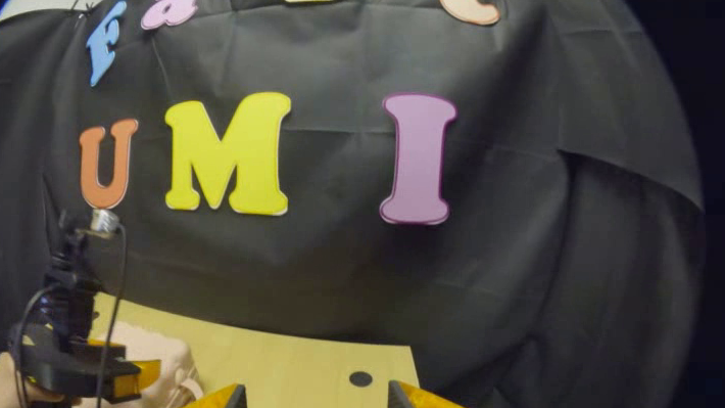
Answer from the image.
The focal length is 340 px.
[request] How far away from the viewer does the point at [512, 70] sit? A rough figure will do. Tell me briefly.
[reply] Seen from the camera, the point at [512, 70] lies at a depth of 70 centimetres.
[request] i need the depth for the point at [183, 92]
A rough figure will do. Tell me briefly.
[reply] The point at [183, 92] sits 74 centimetres from the camera.
[request] Give me the range from the camera to the point at [405, 176]. A rough figure will do. Tell me briefly.
[reply] Measured from the camera, the point at [405, 176] is 72 centimetres away.
[request] What's the distance to the point at [249, 169] from the camera position? A rough figure will do. Tell me briefly.
[reply] The point at [249, 169] is at a depth of 74 centimetres.
[request] What distance separates the point at [518, 65] from the camera? A rough figure will do. Tell me briefly.
[reply] The estimated depth of the point at [518, 65] from the camera is 70 centimetres.
[request] Depth reading at the point at [329, 266]? A rough figure will do. Tell me briefly.
[reply] The distance between the lens and the point at [329, 266] is 76 centimetres.
